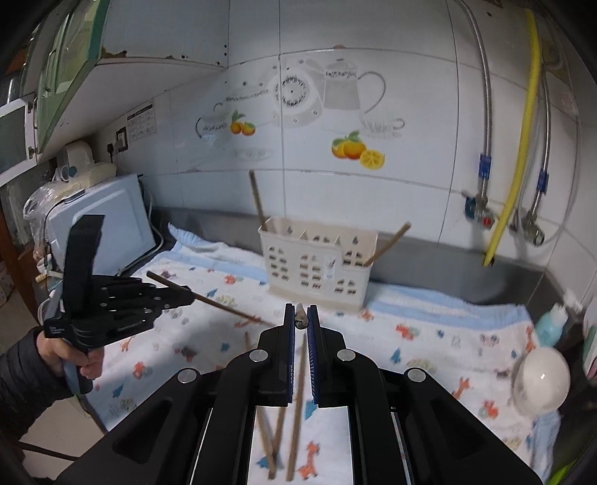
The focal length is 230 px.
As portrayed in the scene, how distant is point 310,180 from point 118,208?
1.692 feet

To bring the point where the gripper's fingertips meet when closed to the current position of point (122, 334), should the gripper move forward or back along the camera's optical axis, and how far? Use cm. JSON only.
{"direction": "forward", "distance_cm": 2.2}

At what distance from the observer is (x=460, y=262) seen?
1.234 feet

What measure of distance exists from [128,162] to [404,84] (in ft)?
2.818

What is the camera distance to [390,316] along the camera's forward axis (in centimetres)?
39.3

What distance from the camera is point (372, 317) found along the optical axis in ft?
1.293

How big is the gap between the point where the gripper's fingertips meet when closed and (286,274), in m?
0.285

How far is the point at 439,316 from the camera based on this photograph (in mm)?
374

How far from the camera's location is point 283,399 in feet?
0.206

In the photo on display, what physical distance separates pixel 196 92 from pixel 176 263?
446 millimetres

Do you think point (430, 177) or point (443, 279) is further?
point (443, 279)

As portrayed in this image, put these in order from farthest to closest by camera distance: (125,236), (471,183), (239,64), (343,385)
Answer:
(125,236), (239,64), (471,183), (343,385)

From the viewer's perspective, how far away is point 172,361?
31.1 cm

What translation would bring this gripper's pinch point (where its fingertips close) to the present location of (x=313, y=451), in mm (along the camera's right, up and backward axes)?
(18, -203, -73)

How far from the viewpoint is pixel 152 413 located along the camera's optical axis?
4.4 cm

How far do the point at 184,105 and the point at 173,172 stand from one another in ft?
0.645

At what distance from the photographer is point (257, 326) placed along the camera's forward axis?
38.7cm

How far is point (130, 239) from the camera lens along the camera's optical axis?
0.535 meters

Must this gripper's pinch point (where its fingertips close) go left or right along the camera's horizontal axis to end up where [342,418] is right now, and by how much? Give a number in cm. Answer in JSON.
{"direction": "right", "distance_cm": 5.8}

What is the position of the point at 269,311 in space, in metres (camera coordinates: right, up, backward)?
(-0.051, -0.108, -0.418)

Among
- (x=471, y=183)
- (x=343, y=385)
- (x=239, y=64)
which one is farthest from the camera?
(x=239, y=64)

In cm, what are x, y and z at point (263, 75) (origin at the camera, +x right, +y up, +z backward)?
(-6.7, 35.5, -35.2)

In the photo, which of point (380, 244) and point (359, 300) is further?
point (380, 244)

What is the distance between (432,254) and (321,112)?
344mm

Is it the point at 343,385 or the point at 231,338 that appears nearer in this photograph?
the point at 343,385

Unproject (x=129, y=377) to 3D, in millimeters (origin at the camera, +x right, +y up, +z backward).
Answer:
(-283, -208, -267)

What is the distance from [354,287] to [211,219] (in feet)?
1.300
